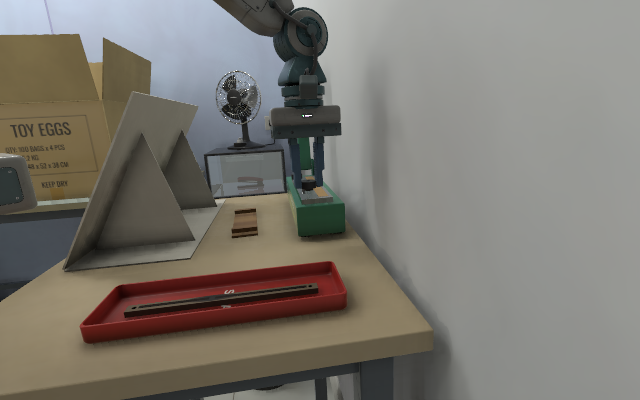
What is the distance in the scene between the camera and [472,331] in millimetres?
293

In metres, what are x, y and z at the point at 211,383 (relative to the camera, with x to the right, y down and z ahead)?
(-0.101, 0.171, 0.299)

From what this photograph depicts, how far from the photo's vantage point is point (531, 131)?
0.208m

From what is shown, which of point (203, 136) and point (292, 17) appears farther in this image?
point (203, 136)

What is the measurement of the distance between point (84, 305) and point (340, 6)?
68.7cm

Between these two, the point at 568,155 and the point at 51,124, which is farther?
the point at 51,124

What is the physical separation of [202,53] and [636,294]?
2.043 m

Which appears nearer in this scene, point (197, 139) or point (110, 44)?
point (110, 44)

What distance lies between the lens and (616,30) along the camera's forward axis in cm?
15.3

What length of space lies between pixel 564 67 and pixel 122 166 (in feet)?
1.948

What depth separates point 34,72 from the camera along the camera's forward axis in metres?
1.174

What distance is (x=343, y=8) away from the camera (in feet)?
2.116

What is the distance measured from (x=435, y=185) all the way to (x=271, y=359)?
238mm

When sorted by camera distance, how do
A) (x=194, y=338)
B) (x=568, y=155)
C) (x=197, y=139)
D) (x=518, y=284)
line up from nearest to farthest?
(x=568, y=155)
(x=518, y=284)
(x=194, y=338)
(x=197, y=139)

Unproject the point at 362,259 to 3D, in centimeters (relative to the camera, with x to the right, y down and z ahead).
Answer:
(6.5, 9.2, 49.4)

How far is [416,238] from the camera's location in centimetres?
39.6

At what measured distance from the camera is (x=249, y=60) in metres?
1.857

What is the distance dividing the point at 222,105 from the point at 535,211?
1746mm

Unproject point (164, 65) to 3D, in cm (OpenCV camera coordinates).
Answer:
(-87.1, -75.4, 179.7)

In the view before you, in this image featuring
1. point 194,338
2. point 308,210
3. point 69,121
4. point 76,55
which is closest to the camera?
point 194,338

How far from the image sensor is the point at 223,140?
1937 millimetres

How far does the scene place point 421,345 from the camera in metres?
0.326

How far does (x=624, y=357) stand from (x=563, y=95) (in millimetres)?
142
